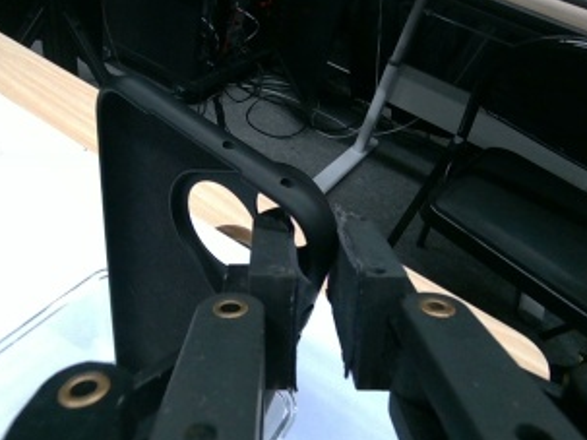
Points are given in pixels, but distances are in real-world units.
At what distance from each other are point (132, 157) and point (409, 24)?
140.0 cm

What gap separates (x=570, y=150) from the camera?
0.66m

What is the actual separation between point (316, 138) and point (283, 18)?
55.1cm

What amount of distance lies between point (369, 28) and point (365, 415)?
1597mm

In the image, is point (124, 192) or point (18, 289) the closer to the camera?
point (124, 192)

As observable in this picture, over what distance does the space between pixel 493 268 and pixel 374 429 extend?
67.3cm

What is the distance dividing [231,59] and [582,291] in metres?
1.55

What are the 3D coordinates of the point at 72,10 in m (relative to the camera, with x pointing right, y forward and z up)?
(-0.724, 1.336, 0.687)

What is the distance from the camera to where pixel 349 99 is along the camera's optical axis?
6.361ft

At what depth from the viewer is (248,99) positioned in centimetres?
181.4

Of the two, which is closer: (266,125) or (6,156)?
(6,156)

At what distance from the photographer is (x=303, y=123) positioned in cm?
178.1

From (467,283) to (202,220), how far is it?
3.889 ft

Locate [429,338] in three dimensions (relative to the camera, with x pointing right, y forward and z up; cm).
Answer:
(2.0, 6.4, -1.8)

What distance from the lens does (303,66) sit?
1769 millimetres

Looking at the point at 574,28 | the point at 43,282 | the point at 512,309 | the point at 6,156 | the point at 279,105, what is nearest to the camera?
the point at 43,282

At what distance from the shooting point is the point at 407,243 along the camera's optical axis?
1392 millimetres

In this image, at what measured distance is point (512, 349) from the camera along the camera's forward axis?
329mm

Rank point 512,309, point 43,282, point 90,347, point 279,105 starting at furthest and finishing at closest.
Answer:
1. point 279,105
2. point 512,309
3. point 43,282
4. point 90,347

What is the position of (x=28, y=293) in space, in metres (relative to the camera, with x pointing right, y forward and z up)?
(-0.155, 0.238, -0.043)

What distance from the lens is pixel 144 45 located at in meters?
1.52

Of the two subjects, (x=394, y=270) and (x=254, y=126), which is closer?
(x=394, y=270)

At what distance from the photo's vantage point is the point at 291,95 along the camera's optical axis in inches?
73.95
